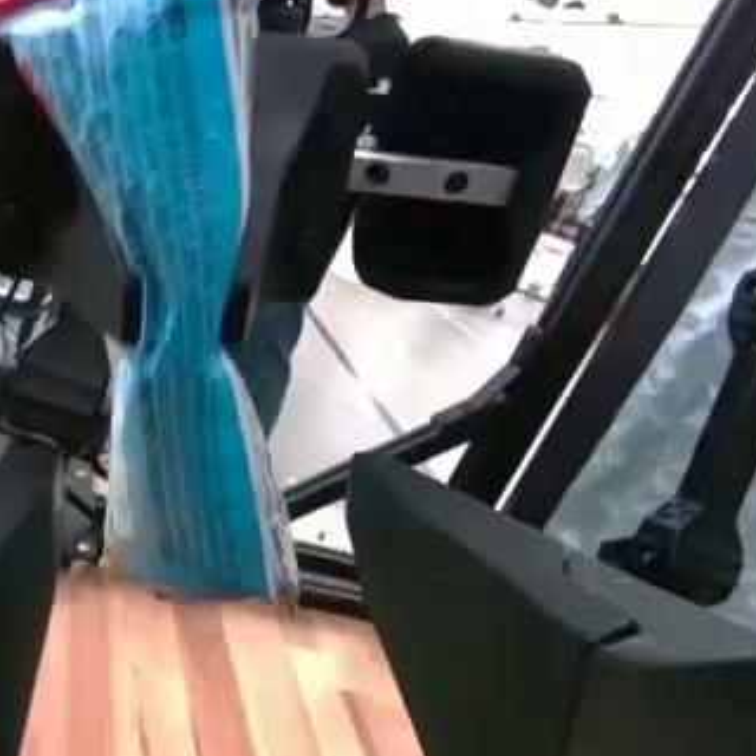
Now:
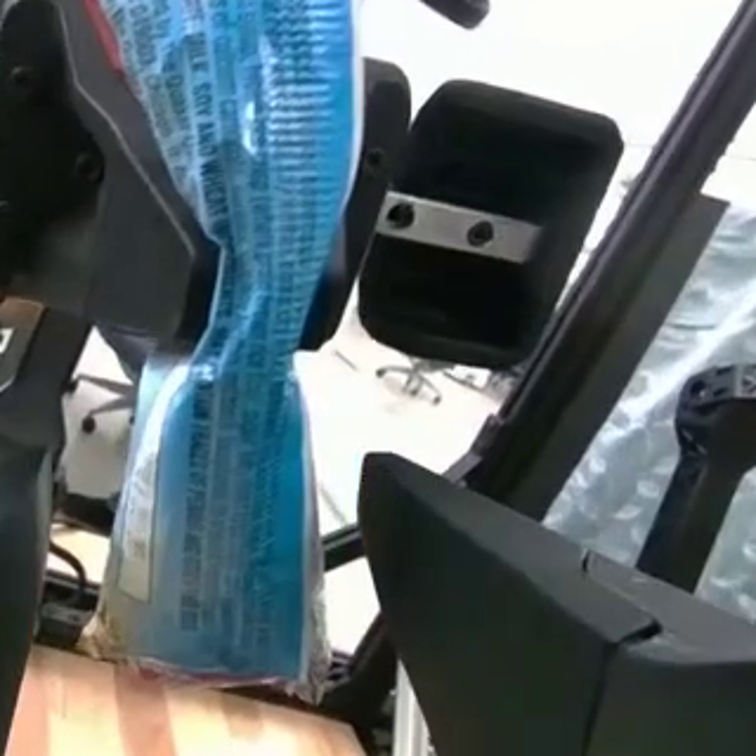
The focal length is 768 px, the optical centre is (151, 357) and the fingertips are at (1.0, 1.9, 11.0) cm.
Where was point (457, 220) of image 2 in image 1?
[431, 173]
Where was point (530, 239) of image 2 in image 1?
[507, 183]
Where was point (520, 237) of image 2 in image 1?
[497, 182]
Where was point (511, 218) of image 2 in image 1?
[488, 165]
